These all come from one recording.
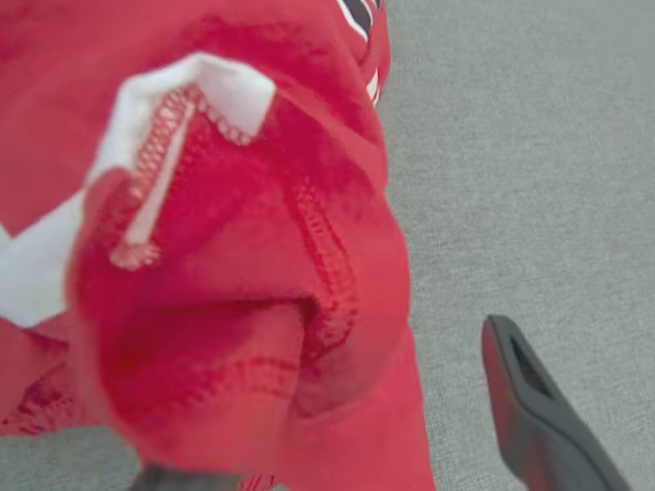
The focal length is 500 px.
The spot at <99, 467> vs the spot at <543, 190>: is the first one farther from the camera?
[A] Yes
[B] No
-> [B] No
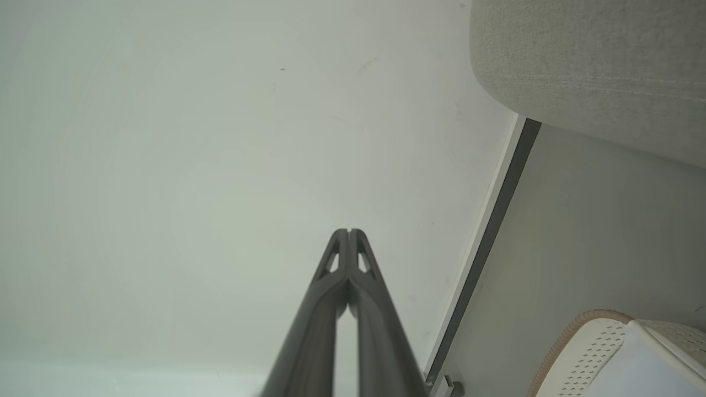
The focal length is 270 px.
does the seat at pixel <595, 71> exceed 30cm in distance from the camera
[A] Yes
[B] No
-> [B] No
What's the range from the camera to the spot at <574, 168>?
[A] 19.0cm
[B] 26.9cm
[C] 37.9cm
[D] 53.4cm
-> [D] 53.4cm
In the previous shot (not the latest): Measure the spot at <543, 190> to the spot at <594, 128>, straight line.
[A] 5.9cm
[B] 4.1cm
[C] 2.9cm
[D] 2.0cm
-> [A] 5.9cm
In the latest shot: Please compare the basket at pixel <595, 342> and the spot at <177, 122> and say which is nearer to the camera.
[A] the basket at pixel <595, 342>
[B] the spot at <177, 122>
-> [A] the basket at pixel <595, 342>
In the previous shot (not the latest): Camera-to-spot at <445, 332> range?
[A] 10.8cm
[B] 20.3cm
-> [B] 20.3cm
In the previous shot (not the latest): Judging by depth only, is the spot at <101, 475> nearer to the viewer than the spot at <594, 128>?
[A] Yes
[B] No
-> [A] Yes
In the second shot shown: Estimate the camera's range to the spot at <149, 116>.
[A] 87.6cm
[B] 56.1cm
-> [B] 56.1cm
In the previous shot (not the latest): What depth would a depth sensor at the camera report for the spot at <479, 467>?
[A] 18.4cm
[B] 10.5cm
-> [A] 18.4cm
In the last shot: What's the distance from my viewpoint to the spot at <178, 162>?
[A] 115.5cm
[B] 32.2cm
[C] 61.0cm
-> [C] 61.0cm
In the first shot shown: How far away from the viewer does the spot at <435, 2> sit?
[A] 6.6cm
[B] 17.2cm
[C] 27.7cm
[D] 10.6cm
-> [C] 27.7cm
